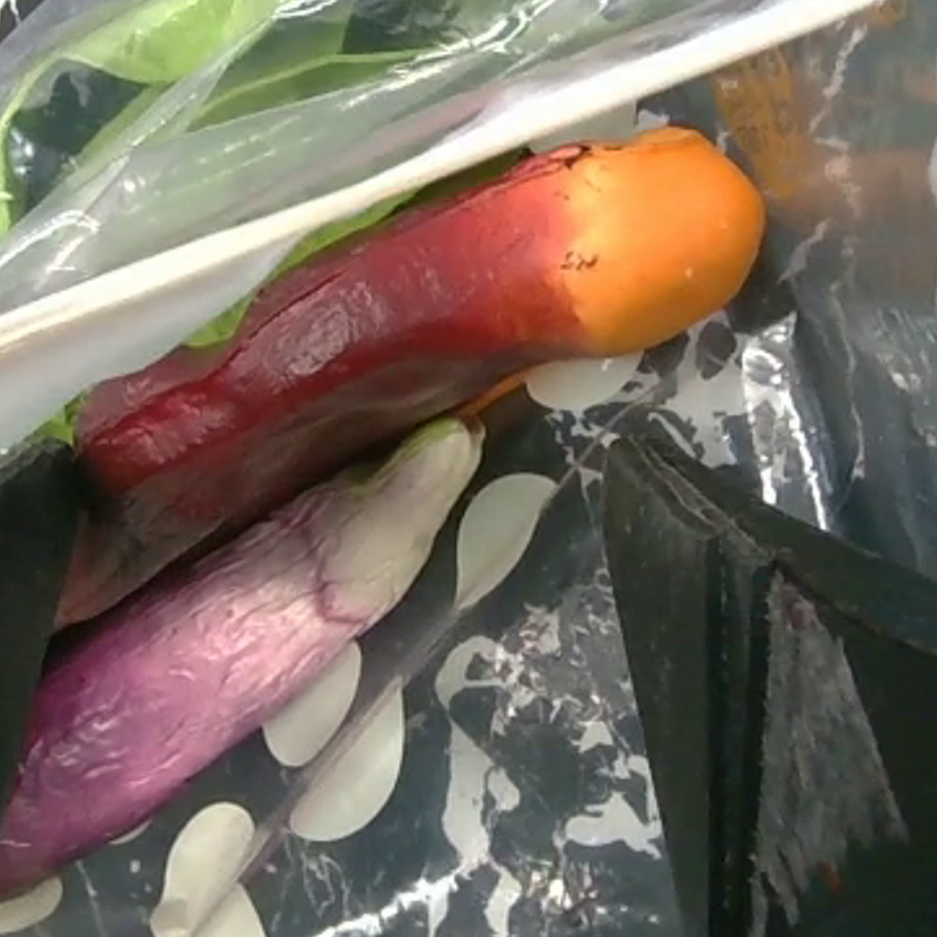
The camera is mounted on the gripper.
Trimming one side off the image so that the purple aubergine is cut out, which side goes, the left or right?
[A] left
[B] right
[A]

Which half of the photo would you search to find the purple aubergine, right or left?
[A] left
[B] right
[A]

